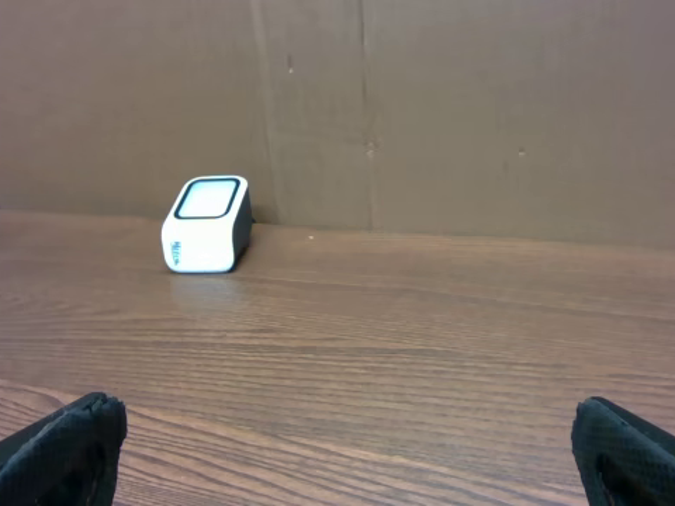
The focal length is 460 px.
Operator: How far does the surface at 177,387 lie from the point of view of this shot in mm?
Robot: 387 mm
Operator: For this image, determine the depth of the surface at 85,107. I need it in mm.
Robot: 751 mm
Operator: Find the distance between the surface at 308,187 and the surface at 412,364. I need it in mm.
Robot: 356 mm
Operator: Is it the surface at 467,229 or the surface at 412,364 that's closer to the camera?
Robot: the surface at 412,364
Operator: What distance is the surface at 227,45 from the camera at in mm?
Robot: 618 mm
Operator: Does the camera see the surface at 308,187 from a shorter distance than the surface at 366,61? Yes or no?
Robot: no
